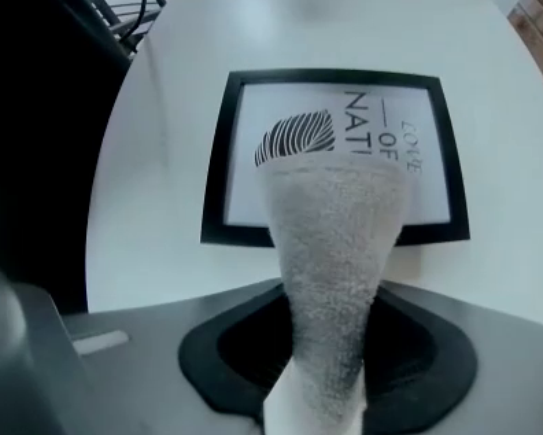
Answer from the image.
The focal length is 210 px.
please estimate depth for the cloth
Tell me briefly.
8.2 centimeters or so.
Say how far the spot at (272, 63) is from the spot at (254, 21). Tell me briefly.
The distance is about 8.5 centimeters.
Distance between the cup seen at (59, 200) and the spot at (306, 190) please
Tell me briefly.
I can't tell, because I don't see any cup.
